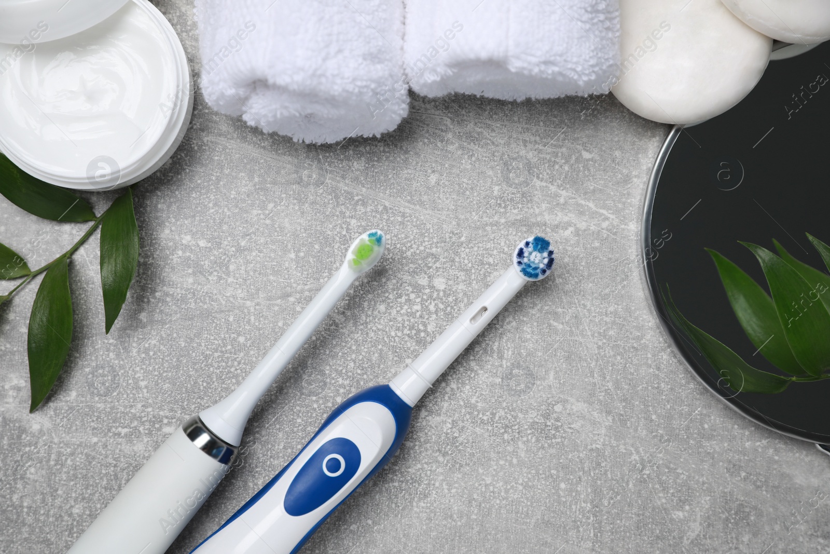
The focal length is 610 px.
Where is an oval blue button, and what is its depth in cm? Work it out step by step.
Pixel: (322, 476)
Edge pixels: (287, 512), (354, 443)
Apparent span = √((354 − 287)² + (512 − 443)²) = 96 px
Actual span ≈ 3.2 cm
Depth = focal length × actual span ÷ apparent span = 610 × 3.2 ÷ 96 = 20.3 cm
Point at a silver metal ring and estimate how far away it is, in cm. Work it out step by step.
Pixel: (208, 441)
Edge pixels: (184, 422), (232, 460)
Apparent span = √((232 − 184)² + (460 − 422)²) = 61 px
Actual span ≈ 2.1 cm
Depth = focal length × actual span ÷ apparent span = 610 × 2.1 ÷ 61 = 21.0 cm
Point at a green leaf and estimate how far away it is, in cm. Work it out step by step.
Pixel: (50, 329)
Edge pixels: (31, 411), (61, 257)
Apparent span = √((61 − 31)² + (411 − 257)²) = 157 px
Actual span ≈ 6.0 cm
Depth = focal length × actual span ÷ apparent span = 610 × 6.0 ÷ 157 = 23.3 cm
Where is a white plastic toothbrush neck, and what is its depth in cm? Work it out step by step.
Pixel: (274, 361)
Edge pixels: (216, 433), (350, 270)
Apparent span = √((350 − 216)² + (433 − 270)²) = 211 px
Actual span ≈ 7.5 cm
Depth = focal length × actual span ÷ apparent span = 610 × 7.5 ÷ 211 = 21.7 cm
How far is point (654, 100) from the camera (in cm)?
22.4
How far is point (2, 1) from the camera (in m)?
0.20
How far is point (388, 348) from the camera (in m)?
0.24
